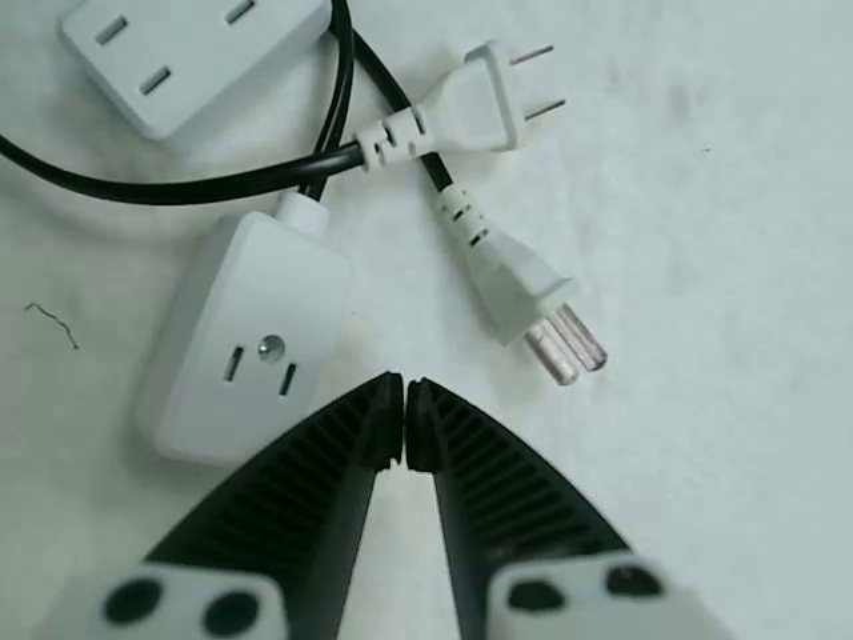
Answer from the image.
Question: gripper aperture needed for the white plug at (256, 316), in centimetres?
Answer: Just about 3.3 cm.

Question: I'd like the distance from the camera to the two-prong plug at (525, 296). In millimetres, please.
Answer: That's 125 mm.

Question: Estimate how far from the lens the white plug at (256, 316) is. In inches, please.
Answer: The camera is 4.5 in from the white plug at (256, 316).

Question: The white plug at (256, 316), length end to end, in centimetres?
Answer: Around 5.5 cm long.

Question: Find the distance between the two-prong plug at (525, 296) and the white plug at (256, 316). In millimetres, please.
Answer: Around 54 mm, point to point.

